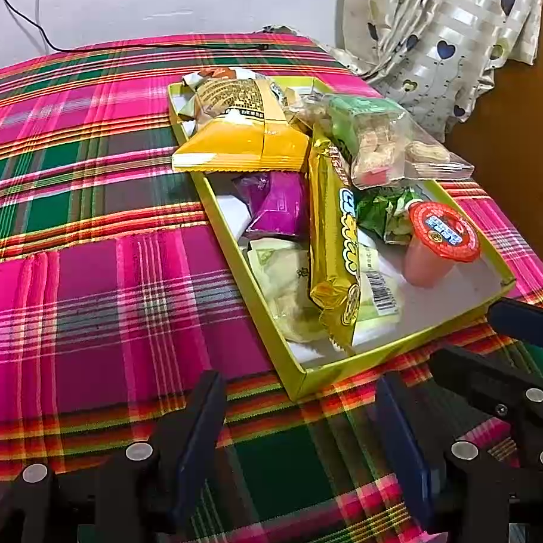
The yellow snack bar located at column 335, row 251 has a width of two centimetres.
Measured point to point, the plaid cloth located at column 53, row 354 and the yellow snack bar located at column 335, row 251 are fifteen centimetres apart.
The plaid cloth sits sixteen centimetres from the camera.
